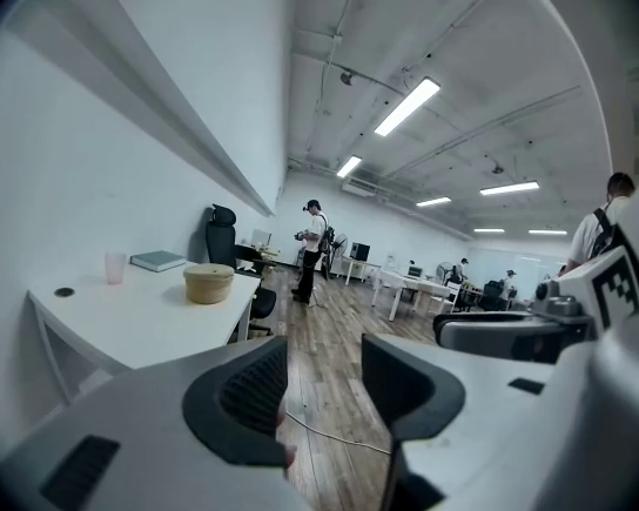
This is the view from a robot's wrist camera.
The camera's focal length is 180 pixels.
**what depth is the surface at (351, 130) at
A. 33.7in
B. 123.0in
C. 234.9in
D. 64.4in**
B

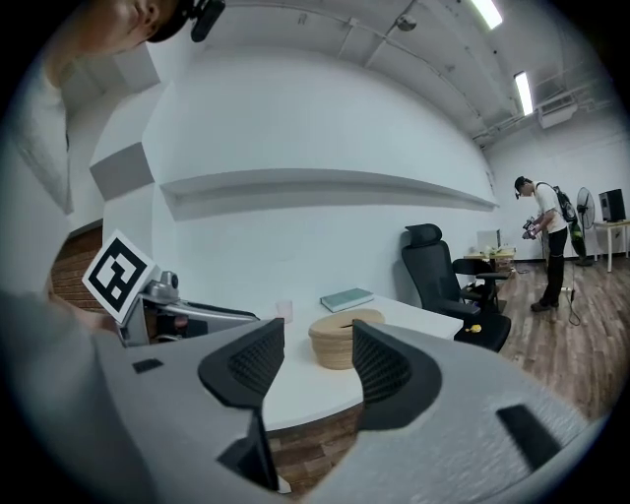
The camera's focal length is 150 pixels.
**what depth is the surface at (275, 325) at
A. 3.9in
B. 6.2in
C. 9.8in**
A

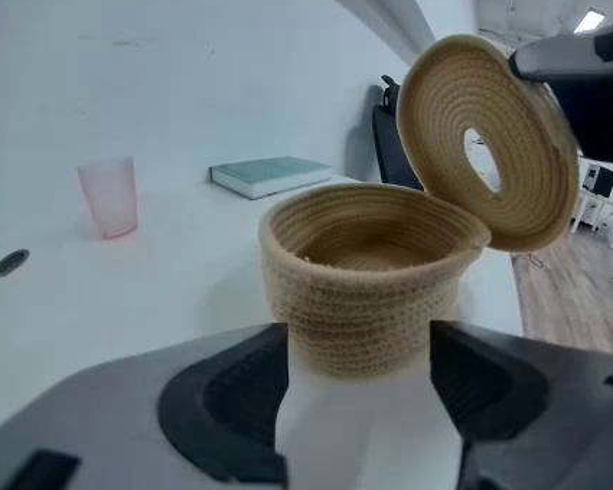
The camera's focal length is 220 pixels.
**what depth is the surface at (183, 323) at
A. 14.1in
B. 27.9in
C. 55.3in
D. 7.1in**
D

